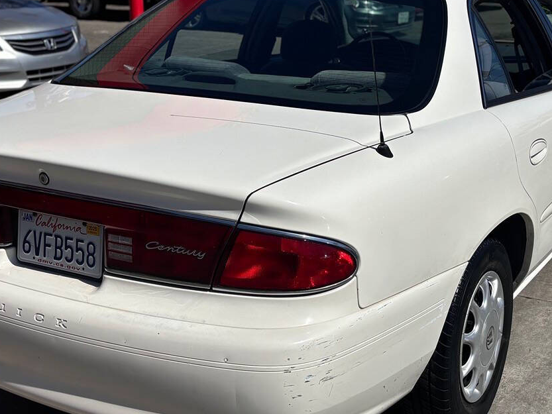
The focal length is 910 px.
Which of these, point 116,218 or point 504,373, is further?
point 504,373

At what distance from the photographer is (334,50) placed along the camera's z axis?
342 cm

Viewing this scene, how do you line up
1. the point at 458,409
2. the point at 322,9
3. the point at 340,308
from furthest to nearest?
the point at 322,9 > the point at 458,409 > the point at 340,308

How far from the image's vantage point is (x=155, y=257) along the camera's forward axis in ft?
8.30

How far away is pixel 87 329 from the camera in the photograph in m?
2.53

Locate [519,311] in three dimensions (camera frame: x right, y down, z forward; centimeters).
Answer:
(114, 49, 428)

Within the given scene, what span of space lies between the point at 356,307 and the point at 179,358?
0.49m

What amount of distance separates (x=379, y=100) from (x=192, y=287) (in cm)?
102

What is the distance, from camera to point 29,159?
269 cm

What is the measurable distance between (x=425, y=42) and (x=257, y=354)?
4.77 ft

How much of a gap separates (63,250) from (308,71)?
3.90ft

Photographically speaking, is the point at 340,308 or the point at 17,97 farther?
the point at 17,97

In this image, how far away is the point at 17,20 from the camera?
8.95 metres

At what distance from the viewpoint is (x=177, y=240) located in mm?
2495

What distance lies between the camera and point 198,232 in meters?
2.47

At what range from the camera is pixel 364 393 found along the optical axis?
258 cm

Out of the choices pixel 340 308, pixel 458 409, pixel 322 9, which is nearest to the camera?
pixel 340 308

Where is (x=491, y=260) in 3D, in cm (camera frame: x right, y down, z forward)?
(74, 18, 313)

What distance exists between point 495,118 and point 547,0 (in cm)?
131

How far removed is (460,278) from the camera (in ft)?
9.52

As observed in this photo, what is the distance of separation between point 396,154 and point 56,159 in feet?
3.32

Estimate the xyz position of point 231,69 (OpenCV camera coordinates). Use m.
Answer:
(-0.17, -0.53, 3.51)

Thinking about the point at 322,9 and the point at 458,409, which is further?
the point at 322,9
